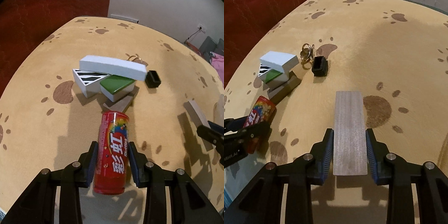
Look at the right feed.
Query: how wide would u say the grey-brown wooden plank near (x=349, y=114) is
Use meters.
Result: It's about 0.028 m across.
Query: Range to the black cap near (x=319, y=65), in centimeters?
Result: 18.8 cm from the camera.
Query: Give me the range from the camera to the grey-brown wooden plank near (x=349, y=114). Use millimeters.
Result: Estimated at 124 mm.
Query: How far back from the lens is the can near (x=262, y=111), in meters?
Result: Looks like 0.157 m.
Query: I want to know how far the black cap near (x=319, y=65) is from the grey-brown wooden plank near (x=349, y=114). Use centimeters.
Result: 10.2 cm or so.
